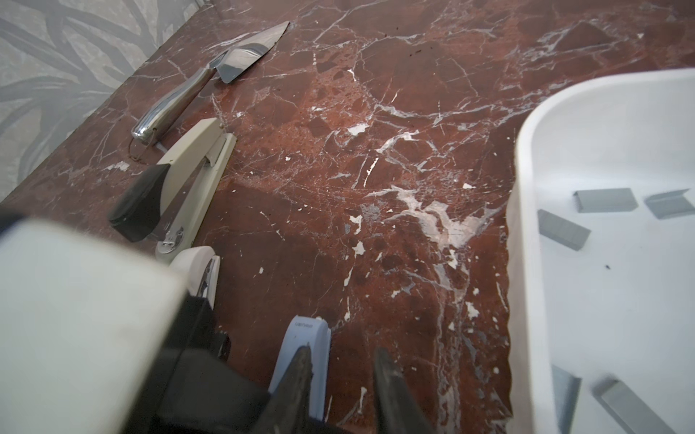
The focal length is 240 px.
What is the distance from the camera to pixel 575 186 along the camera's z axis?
159 millimetres

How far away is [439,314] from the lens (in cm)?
15.2

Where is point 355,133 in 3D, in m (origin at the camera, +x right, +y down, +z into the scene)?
(0.017, -0.081, 0.249)

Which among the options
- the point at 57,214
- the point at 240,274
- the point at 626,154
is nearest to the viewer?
the point at 626,154

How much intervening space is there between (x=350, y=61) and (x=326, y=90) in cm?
5.4

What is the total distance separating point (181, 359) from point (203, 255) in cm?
12.9

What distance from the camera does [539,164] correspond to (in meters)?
0.153

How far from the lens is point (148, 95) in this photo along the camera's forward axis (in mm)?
436

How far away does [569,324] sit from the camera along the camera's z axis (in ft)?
0.424

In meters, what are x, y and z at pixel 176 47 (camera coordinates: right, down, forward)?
(-0.341, -0.337, 0.513)

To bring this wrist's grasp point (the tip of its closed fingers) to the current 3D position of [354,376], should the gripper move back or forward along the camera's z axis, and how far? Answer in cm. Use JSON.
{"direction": "forward", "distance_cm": 5.4}

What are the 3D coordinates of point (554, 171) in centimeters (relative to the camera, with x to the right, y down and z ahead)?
(14.0, -2.8, 15.9)

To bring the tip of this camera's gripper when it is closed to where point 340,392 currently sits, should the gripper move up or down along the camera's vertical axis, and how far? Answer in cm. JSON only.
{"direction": "down", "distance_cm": 4.7}

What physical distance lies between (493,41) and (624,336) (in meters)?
0.268

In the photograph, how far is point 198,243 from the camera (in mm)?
237

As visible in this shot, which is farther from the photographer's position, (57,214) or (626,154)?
(57,214)

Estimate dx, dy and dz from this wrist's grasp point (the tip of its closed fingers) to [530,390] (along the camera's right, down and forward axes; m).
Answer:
(0.061, 0.000, -0.018)

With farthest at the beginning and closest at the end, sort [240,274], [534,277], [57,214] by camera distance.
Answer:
1. [57,214]
2. [240,274]
3. [534,277]

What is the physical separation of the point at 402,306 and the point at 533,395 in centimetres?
8.8

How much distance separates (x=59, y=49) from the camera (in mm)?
459

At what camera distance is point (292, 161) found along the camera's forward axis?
25.5 cm

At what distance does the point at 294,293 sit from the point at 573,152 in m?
0.201

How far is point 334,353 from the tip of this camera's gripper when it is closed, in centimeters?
7.0

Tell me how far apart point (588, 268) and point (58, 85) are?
797 millimetres

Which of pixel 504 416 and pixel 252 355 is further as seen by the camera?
pixel 252 355

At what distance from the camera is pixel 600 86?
121mm
